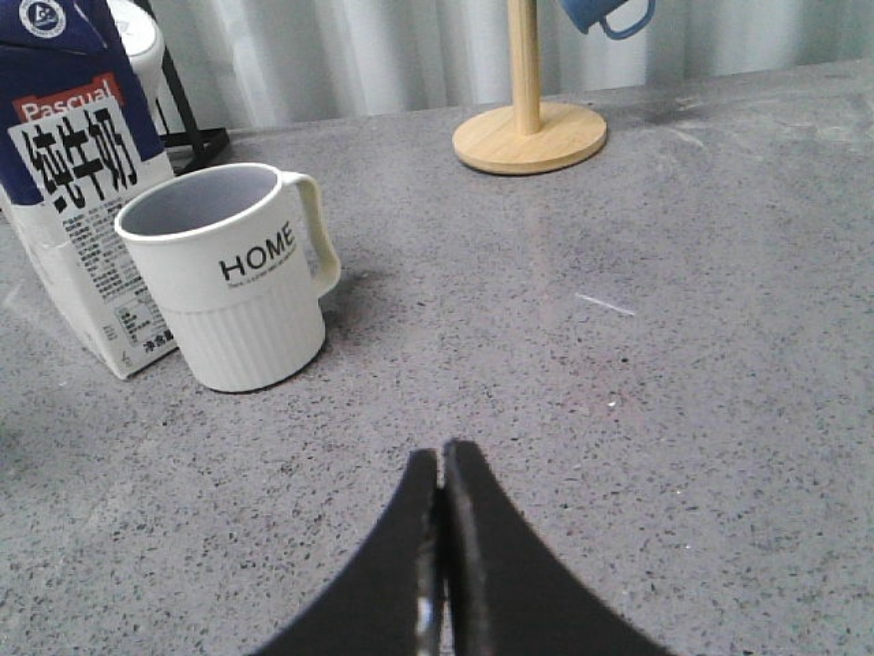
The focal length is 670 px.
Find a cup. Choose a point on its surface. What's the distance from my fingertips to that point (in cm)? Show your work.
Where the fingertips would meet: at (450, 496), depth ≈ 11.7 cm
Cup: at (216, 253), depth ≈ 30.7 cm
Ahead = object depth - fingertip depth = 30.7 - 11.7 = 19.0 cm
Right of the fingertips ≈ -10.2 cm
Down from the fingertips ≈ -5.9 cm
Straight-line distance = √(ahead² + right² + down²) = √(19.0² + (-10.2)² + (-5.9)²) = 22.4 cm
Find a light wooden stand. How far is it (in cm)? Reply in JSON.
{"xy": [526, 137], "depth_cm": 55.4}
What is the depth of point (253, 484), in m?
0.30
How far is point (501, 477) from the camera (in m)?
0.28
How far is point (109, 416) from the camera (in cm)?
35.6
